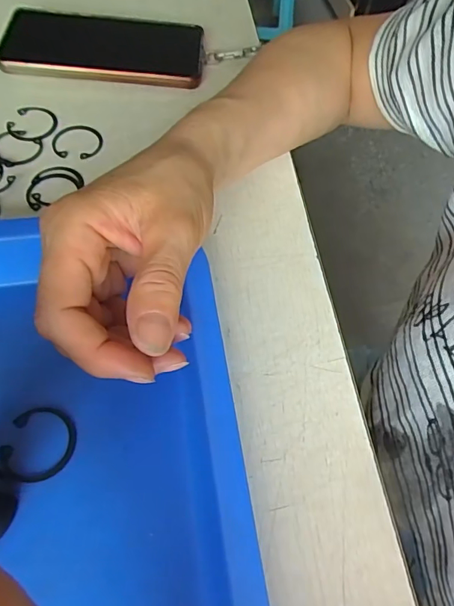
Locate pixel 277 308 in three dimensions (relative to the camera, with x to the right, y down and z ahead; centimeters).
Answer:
(3.2, 0.3, 27.6)

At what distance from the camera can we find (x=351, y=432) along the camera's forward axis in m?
0.240

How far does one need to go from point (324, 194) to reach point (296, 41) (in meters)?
1.012

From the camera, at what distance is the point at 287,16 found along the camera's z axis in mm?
1463

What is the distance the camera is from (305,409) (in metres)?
0.245

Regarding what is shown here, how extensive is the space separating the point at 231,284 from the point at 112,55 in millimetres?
285

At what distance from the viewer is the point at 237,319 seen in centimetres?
27.0

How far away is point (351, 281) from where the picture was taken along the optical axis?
117.0 centimetres

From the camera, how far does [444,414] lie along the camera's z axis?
216 mm

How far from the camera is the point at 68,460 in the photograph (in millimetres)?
226

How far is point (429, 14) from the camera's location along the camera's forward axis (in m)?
0.263

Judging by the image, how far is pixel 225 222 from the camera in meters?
0.305

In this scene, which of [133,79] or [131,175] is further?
[133,79]

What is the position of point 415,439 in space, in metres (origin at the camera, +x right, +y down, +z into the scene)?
(0.103, 0.074, 0.241)

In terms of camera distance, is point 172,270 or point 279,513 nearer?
point 172,270

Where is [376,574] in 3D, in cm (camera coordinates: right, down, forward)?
(7.1, 12.8, 20.8)

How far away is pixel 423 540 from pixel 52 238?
23.1 cm

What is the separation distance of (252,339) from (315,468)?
0.079 m

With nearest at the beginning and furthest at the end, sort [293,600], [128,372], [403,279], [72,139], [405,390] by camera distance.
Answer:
1. [128,372]
2. [293,600]
3. [405,390]
4. [72,139]
5. [403,279]

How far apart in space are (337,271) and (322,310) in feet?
3.096

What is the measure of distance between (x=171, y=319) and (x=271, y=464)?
105 millimetres

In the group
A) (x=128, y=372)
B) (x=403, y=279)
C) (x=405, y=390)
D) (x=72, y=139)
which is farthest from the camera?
(x=403, y=279)

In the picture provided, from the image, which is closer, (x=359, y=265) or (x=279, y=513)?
(x=279, y=513)
